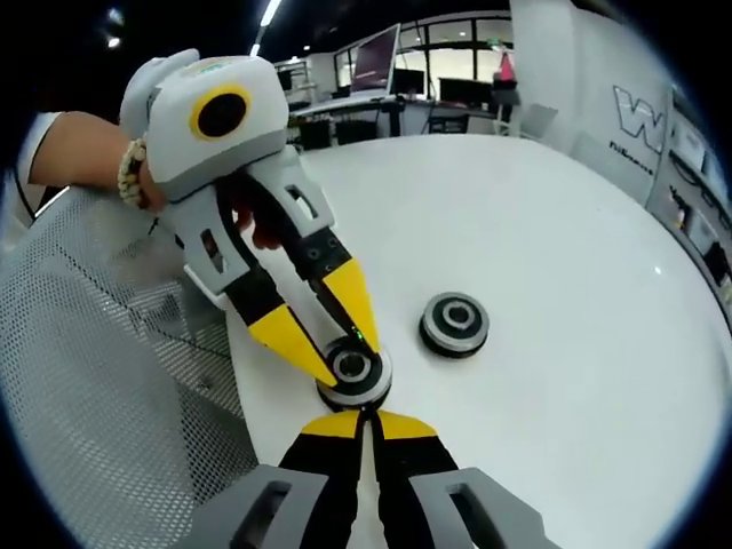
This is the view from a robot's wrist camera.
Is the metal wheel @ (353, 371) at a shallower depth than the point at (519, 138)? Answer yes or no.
Yes.
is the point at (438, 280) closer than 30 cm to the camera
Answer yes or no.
Yes.
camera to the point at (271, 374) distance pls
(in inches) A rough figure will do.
Roughly 6 in.
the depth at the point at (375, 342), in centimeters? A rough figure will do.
Roughly 12 cm.
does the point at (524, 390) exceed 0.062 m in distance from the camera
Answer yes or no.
Yes.
